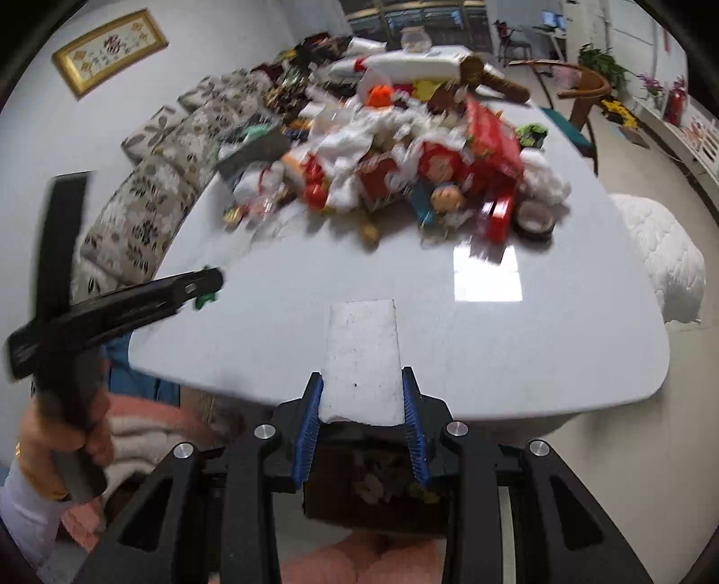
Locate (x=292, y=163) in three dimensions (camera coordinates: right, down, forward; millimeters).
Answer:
(-109, -233, 377)

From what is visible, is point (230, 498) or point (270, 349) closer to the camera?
point (230, 498)

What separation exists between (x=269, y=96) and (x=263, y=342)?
2831 mm

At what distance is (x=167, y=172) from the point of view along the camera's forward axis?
47.33 inches

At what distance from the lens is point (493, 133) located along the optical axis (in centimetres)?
22.9

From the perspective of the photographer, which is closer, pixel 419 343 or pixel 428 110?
pixel 419 343

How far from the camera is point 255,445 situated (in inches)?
2.74

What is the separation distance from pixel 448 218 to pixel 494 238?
0.054 metres

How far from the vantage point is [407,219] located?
30.7 centimetres

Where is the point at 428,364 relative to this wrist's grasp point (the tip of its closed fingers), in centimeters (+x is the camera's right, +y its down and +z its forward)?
(5.4, 0.7, 9.5)

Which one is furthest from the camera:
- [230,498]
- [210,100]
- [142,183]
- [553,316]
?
[210,100]

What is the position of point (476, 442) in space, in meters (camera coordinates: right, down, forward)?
(0.034, 0.039, 0.072)

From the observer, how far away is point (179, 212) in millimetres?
1336

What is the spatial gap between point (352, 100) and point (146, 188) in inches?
55.64

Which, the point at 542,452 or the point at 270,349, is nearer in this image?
the point at 542,452

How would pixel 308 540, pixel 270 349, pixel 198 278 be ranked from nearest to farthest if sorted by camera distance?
pixel 198 278 < pixel 270 349 < pixel 308 540

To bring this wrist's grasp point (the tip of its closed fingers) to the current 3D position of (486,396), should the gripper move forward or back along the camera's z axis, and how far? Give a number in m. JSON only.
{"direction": "forward", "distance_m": 0.067}

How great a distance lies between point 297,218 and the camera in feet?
1.209

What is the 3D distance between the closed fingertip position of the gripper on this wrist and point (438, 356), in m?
0.114

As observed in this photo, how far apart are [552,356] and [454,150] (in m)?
0.216

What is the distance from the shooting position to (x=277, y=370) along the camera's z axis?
26.4 centimetres

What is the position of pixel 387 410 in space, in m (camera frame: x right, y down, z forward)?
(0.010, 0.039, 0.105)

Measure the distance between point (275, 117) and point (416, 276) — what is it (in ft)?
1.341

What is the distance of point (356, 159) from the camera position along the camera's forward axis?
0.316m

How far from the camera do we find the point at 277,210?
1.294ft

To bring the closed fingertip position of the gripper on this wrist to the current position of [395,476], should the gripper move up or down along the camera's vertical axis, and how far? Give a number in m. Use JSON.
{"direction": "down", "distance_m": 0.447}

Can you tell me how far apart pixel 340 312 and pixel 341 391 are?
1.53 inches
